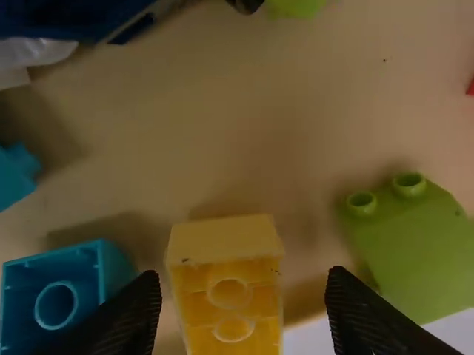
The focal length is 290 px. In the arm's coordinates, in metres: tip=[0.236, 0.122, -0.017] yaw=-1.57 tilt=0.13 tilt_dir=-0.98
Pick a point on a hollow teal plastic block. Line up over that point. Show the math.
Hollow teal plastic block: pixel (55, 303)
Spot straight below the gripper: (244, 285)
Offset right in the picture ≈ -0.055 m
Offset up in the picture ≈ 0.005 m, after correcting for the viewing angle (in raw pixels, the point is below the landing spot)
Picture right, in the arm's axes = (cos(yaw), sin(yaw)) = (cos(-1.57), sin(-1.57)) = (0.001, -1.000)
Picture up, in the arm's axes = (-sin(yaw), cos(yaw)) = (1.000, 0.001)
Move = offset right × picture right + offset up × picture up = -0.055 × (0.001, -1.000) + 0.005 × (1.000, 0.001) = (0.005, 0.055) m
New position = tip + move = (0.236, 0.122) + (0.005, 0.055) = (0.241, 0.177) m
Length of the move = √(0.005² + 0.055²) = 0.055 m
Lined up before moving (within 0.02 m)? 0.055 ≥ 0.02, so no
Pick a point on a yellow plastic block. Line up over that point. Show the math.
Yellow plastic block: pixel (230, 295)
Spot straight below the gripper: (244, 285)
Offset right in the picture ≈ -0.005 m
Offset up in the picture ≈ 0.002 m
Picture right, in the arm's axes = (cos(yaw), sin(yaw)) = (cos(-1.57), sin(-1.57)) = (0.001, -1.000)
Picture up, in the arm's axes = (-sin(yaw), cos(yaw)) = (1.000, 0.001)
Move = offset right × picture right + offset up × picture up = -0.005 × (0.001, -1.000) + 0.002 × (1.000, 0.001) = (0.002, 0.005) m
New position = tip + move = (0.236, 0.122) + (0.002, 0.005) = (0.238, 0.127) m
Length of the move = √(0.002² + 0.005²) = 0.005 m
Lined up before moving (within 0.02 m)? 0.005 < 0.02, so yes
